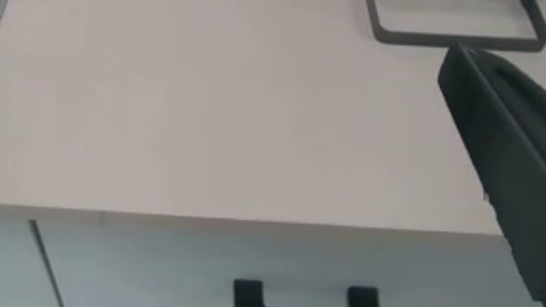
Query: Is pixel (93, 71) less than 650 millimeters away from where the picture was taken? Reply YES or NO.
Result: YES.
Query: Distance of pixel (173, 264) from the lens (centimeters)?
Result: Looks like 38.7 centimeters.
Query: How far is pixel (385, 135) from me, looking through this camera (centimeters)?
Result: It's 36.1 centimeters away.
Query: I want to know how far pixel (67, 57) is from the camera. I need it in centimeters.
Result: 35.1 centimeters.
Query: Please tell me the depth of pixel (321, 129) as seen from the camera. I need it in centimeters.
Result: About 35.4 centimeters.
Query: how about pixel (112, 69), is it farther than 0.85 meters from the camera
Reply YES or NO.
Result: NO.
